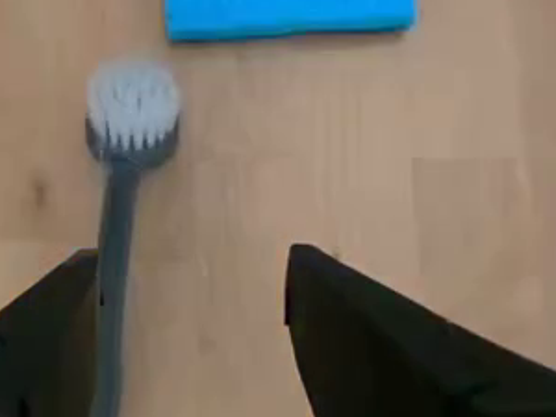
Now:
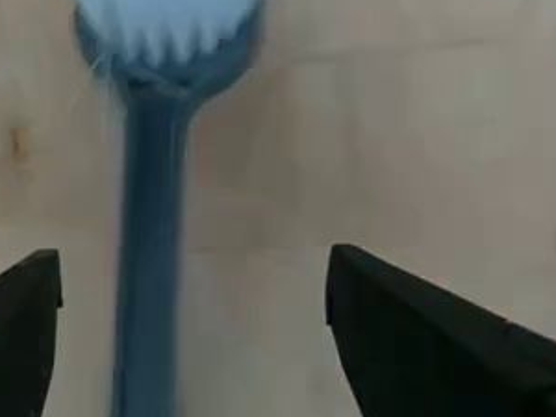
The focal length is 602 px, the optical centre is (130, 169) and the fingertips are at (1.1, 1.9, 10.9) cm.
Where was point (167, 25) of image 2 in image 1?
[132, 132]
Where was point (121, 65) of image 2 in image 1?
[109, 149]
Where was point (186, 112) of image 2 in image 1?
[138, 177]
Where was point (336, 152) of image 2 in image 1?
[216, 209]
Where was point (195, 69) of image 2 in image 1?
[145, 155]
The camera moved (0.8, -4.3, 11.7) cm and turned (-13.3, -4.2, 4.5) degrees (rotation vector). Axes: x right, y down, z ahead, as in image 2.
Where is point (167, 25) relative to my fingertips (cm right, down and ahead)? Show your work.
Match in image 1: (132, 132)
Lens distortion: small
Without the rotation = (132, 132) rotated by (13.3, 4.2, -4.5) degrees = (169, -15)
Parallax in y = -15 - 25 = -40 px
Pixels from centre = -15 - 169 = -184 px
Depth = (focal length * move down - pixels from centre * move ahead) / parallax = (602 * (-4.3) - (-184) * 11.7) / (-40) = (-2588.6 - (-2152.8)) / (-40) = -435.8 / (-40) = 10.9 cm
Right of the camera = (x - centre x) * depth / focal length = (167 - 130) * 10.9 / 602 = 0.7 cm
Down from the camera = (y - centre y) * depth / focal length = (25 - 169) * 10.9 / 602 = -2.6 cm
Offset = (right, down, depth) - fingertips = (0.7, -2.6, 10.9) - (1.1, 1.9, 10.9) = (-0.4, -4.5, 0.0) cm
Between the fingers? no
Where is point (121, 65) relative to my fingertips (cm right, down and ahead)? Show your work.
Match in image 1: (109, 149)
Lens distortion: small
Without the rotation = (109, 149) rotated by (13.3, 4.2, -4.5) degrees = (146, 6)
Parallax in y = 6 - 65 = -59 px
Pixels from centre = 6 - 169 = -163 px
Depth = (focal length * move down - pixels from centre * move ahead) / parallax = (602 * (-4.3) - (-163) * 11.7) / (-59) = (-2588.6 - (-1907.1)) / (-59) = -681.5 / (-59) = 11.6 cm
Right of the camera = (x - centre x) * depth / focal length = (121 - 130) * 11.6 / 602 = -0.2 cm
Down from the camera = (y - centre y) * depth / focal length = (65 - 169) * 11.6 / 602 = -2.0 cm
Offset = (right, down, depth) - fingertips = (-0.2, -2.0, 11.6) - (1.1, 1.9, 10.9) = (-1.3, -3.9, 0.7) cm
Between the fingers? no
